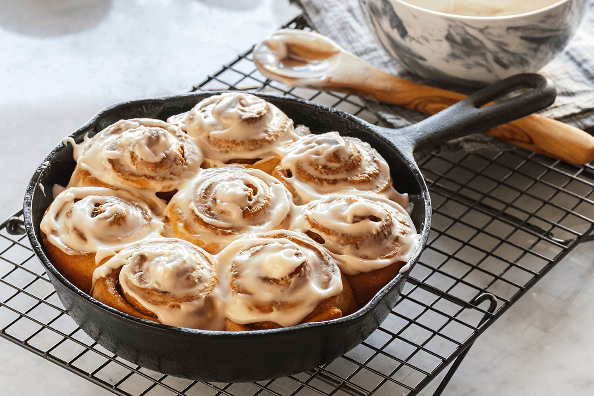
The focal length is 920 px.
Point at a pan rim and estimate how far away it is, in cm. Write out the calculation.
Position in the image: (222, 333)
Edges: (23, 209), (424, 244)
Span in the image = √((424 − 23)² + (244 − 209)²) = 403 px
Physical span ≈ 23.7 cm
Depth = focal length × physical span / span in the image = 920 × 23.7 / 403 = 54.1 cm
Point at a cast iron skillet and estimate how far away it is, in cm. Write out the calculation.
Position in the image: (276, 341)
Edges: (81, 327), (555, 95)
Span in the image = √((555 − 81)² + (327 − 95)²) = 528 px
Physical span ≈ 31.7 cm
Depth = focal length × physical span / span in the image = 920 × 31.7 / 528 = 55.2 cm
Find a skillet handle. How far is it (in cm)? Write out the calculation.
Position in the image: (476, 113)
Edges: (392, 140), (553, 85)
Span in the image = √((553 − 392)² + (140 − 85)²) = 170 px
Physical span ≈ 12.8 cm
Depth = focal length × physical span / span in the image = 920 × 12.8 / 170 = 69.3 cm
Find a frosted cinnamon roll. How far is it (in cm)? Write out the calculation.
Position in the image: (239, 130)
Edges: (170, 119), (307, 133)
Span in the image = √((307 − 170)² + (133 − 119)²) = 138 px
Physical span ≈ 9.5 cm
Depth = focal length × physical span / span in the image = 920 × 9.5 / 138 = 63.3 cm
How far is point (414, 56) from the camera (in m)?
0.809
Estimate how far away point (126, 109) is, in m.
0.670
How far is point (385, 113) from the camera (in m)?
0.806
